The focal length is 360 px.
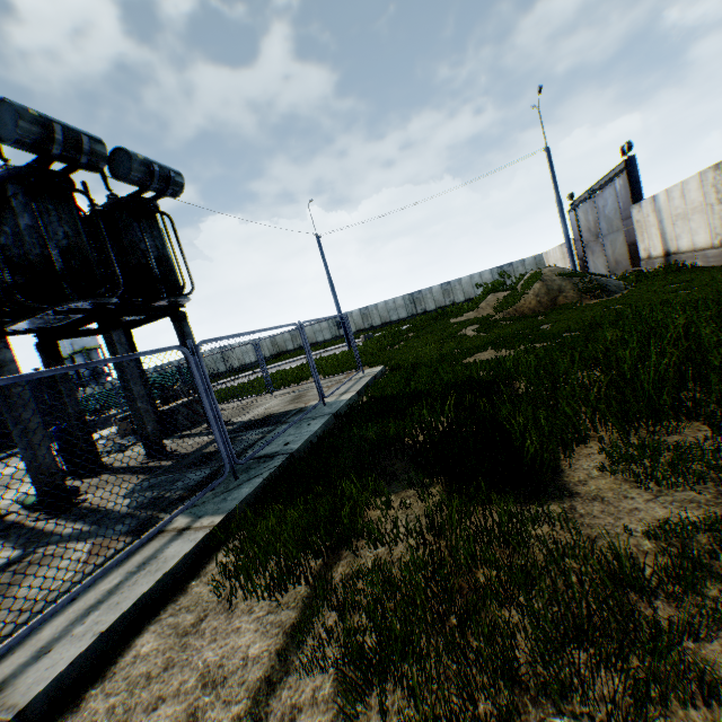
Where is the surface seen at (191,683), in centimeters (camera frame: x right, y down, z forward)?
(-112, 212, 238)

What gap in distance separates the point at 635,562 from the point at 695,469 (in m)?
1.08

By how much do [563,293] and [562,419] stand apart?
13.4 m

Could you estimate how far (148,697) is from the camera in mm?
2361

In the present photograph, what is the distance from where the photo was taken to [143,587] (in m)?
3.33

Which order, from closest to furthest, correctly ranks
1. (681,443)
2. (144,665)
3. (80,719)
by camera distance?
(80,719), (144,665), (681,443)

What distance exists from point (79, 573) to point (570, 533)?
16.1ft

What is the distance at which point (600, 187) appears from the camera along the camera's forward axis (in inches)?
887

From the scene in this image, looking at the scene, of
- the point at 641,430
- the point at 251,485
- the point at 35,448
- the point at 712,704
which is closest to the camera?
the point at 712,704

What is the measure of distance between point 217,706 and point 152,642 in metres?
1.05

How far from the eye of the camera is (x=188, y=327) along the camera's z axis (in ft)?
34.1

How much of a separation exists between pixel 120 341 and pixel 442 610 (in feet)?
28.9

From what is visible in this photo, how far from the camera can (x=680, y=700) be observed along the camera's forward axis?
1536 mm

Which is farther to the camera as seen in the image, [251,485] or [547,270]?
[547,270]

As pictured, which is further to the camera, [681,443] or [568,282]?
[568,282]

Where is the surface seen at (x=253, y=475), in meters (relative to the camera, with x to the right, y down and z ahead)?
(-1.64, 1.74, 5.48)

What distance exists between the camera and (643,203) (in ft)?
59.4

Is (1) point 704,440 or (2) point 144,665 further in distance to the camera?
(1) point 704,440

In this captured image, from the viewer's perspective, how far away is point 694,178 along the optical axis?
14.1 metres

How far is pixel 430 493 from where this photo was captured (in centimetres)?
369

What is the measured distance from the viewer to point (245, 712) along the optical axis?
6.82 ft

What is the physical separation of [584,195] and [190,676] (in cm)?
3293

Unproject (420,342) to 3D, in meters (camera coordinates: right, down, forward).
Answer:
(2.37, -0.75, 14.46)
